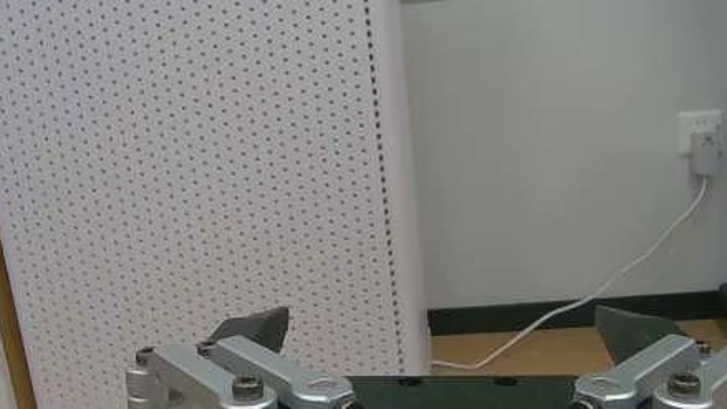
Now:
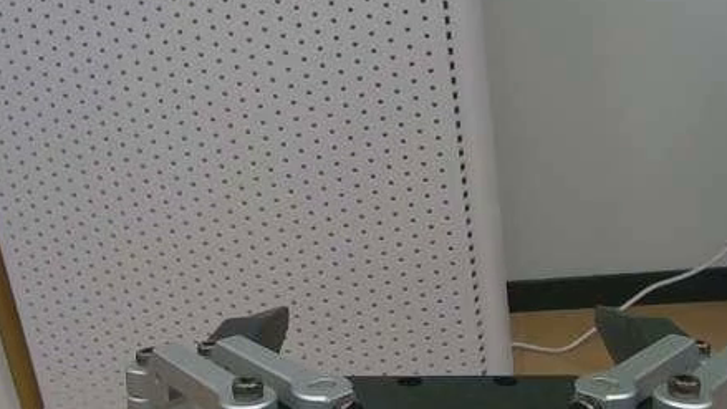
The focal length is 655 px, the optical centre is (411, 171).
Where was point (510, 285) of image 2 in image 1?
[431, 312]
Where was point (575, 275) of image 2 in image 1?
[488, 304]
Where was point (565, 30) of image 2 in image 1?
[480, 101]
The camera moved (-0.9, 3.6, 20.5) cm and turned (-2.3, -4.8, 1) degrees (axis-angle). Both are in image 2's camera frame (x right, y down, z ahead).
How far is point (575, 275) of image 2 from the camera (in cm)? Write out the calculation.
Match in image 1: (488, 304)
Lens distortion: small
Without the rotation = (488, 304) rotated by (2.3, 4.8, -1) degrees = (546, 277)
Parallax in x = 546 - 575 = -29 px
Pixels from centre = 546 - 411 = 135 px
Depth = (focal length * move right - pixels from centre * move ahead) / parallax = (655 * (-0.9) - 135 * 20.5) / (-29) = (-589.5 - 2767.5) / (-29) = -3357 / (-29) = 115.8 cm
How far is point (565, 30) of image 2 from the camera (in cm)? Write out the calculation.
Match in image 1: (480, 101)
Lens distortion: small
Without the rotation = (480, 101) rotated by (2.3, 4.8, -1) degrees = (535, 72)
Parallax in y = 72 - 30 = 42 px
Pixels from centre = 72 - 171 = -99 px
Depth = (focal length * move down - pixels from centre * move ahead) / parallax = (655 * 3.6 - (-99) * 20.5) / 42 = (2358 - (-2029.5)) / 42 = 4387.5 / 42 = 104.5 cm
